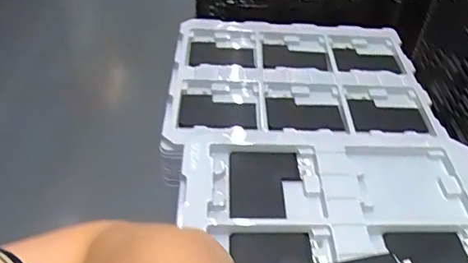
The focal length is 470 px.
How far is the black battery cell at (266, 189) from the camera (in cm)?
41.9
